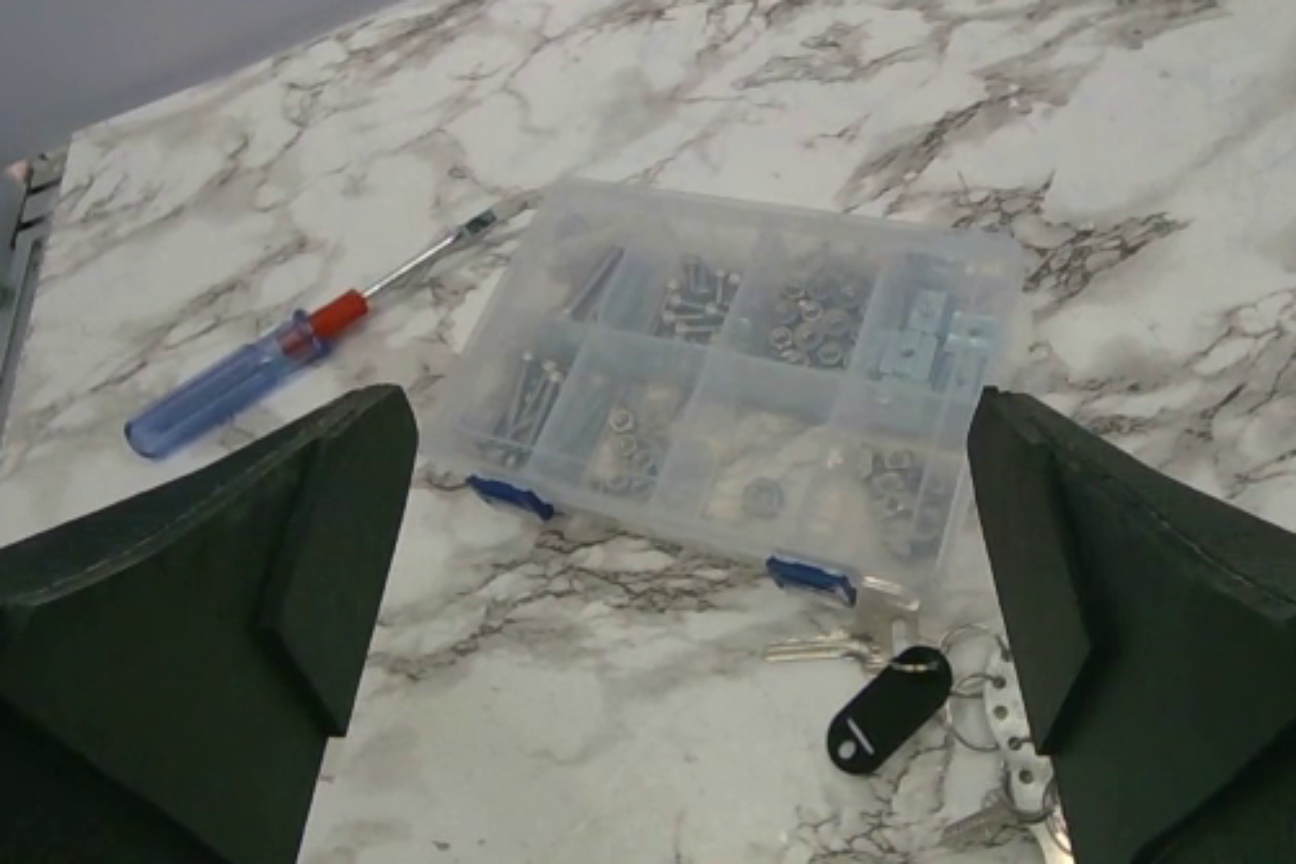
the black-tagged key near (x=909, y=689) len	4.9 cm
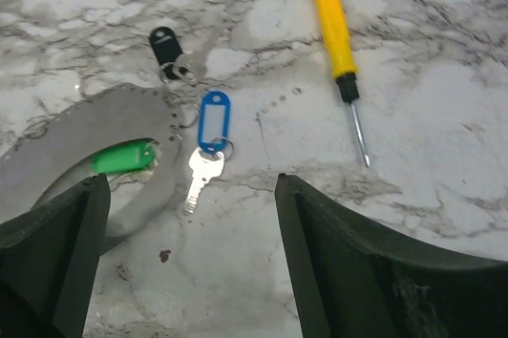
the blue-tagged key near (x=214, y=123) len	4.8 cm
